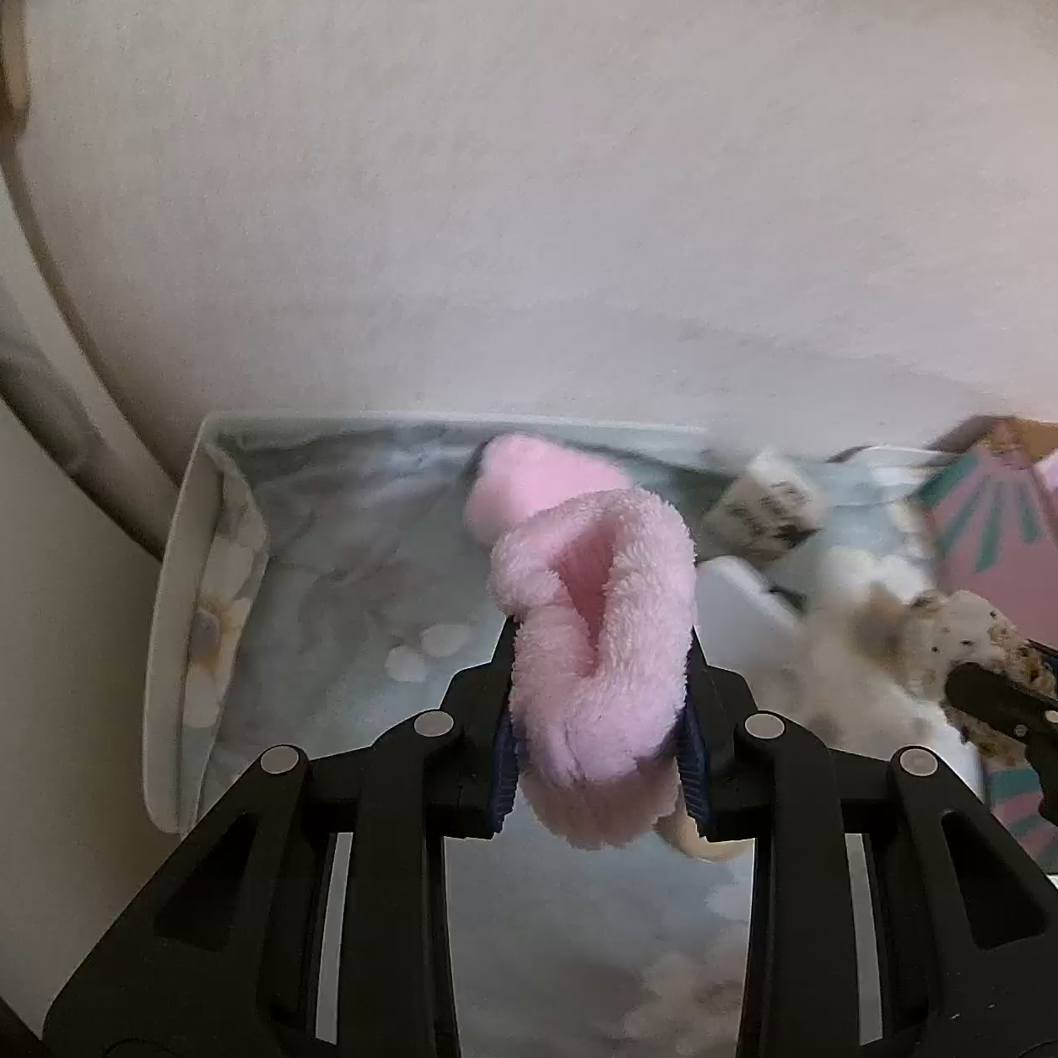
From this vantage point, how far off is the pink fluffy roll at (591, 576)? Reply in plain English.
It's about 11.6 cm away.
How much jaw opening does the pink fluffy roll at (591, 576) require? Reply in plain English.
It's about 3.3 cm across.
